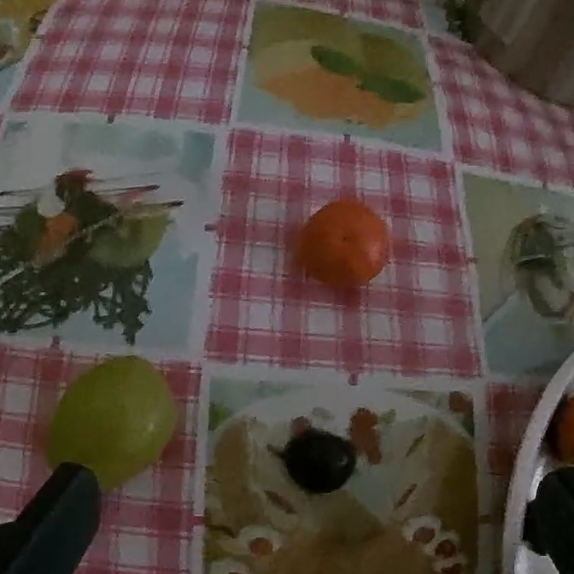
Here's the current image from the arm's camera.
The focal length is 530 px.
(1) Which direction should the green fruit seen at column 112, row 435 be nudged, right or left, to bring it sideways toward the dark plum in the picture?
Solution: right
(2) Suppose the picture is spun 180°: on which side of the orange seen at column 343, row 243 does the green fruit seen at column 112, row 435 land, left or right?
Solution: right
